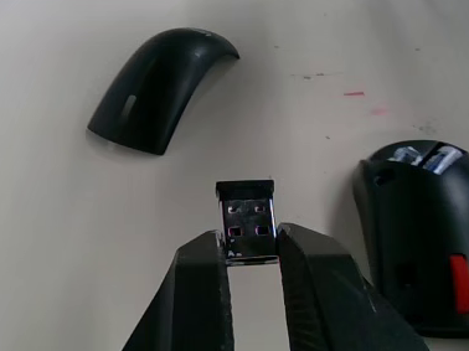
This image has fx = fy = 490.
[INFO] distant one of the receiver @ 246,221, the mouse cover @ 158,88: the mouse cover
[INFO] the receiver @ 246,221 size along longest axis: 19 millimetres
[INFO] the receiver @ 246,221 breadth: 11 millimetres
